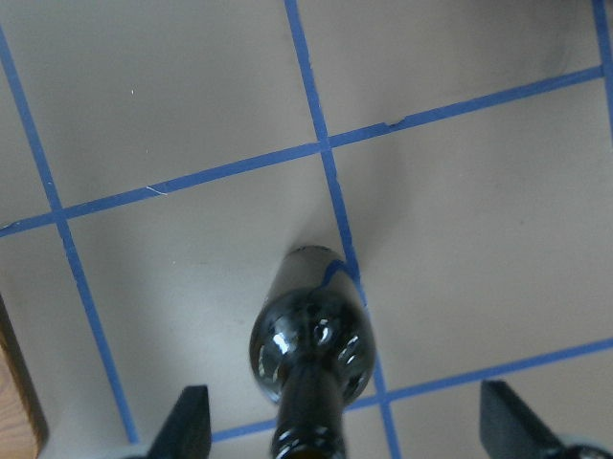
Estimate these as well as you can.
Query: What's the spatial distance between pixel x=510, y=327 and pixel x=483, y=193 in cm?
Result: Roughly 13 cm in a straight line.
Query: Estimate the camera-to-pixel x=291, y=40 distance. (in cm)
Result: Its depth is about 37 cm.
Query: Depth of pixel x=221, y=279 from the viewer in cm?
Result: It's 40 cm away.
